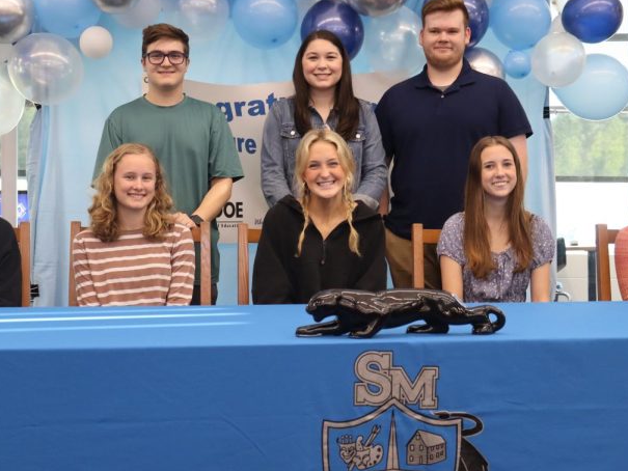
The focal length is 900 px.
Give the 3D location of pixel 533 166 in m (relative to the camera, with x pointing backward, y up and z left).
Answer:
(-3.87, 0.30, -0.94)

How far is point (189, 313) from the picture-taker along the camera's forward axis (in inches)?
68.7

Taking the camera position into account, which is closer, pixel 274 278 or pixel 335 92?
pixel 274 278

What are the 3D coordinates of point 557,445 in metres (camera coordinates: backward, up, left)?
(-1.44, -0.33, -0.39)

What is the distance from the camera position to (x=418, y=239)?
2.65 metres

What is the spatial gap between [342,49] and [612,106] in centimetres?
121

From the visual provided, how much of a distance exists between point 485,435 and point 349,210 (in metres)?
1.18

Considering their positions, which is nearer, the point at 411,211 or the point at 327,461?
the point at 327,461

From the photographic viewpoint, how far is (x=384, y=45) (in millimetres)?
3459

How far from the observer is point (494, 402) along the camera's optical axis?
1.42 meters

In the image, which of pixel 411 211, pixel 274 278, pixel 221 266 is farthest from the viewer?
pixel 221 266

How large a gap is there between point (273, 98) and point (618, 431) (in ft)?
8.34

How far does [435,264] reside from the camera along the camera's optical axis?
283 cm

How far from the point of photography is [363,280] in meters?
2.46

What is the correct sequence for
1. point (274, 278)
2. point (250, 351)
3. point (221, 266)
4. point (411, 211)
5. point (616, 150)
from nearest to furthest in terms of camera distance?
1. point (250, 351)
2. point (274, 278)
3. point (411, 211)
4. point (221, 266)
5. point (616, 150)

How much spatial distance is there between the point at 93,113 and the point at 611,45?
264cm

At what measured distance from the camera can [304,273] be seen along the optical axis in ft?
8.14

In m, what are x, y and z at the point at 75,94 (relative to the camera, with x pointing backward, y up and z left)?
(-3.62, 0.57, 0.97)

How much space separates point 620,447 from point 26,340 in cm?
95

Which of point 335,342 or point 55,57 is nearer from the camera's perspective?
point 335,342

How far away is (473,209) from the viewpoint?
8.40ft

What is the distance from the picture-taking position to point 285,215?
2.55m

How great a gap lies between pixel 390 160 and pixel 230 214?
756 millimetres
